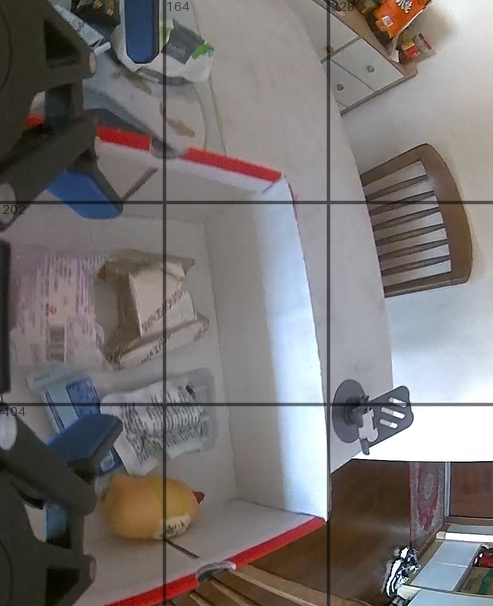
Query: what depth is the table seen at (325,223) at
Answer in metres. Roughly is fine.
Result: 0.48 m.
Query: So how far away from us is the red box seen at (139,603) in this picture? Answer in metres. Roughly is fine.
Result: About 0.14 m from the camera.
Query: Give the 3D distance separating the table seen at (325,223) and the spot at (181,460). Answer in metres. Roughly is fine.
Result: Estimated: 0.34 m.
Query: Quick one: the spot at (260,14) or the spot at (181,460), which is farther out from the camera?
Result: It's the spot at (260,14).
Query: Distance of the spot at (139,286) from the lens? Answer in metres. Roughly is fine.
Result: Estimated at 0.25 m.
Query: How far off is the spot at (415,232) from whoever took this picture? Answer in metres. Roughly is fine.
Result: Depth: 1.04 m.
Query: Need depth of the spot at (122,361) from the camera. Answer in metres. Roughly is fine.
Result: The camera is 0.25 m from the spot at (122,361).
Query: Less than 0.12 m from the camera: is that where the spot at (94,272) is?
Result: no
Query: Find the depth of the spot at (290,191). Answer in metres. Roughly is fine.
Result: Depth: 0.27 m.
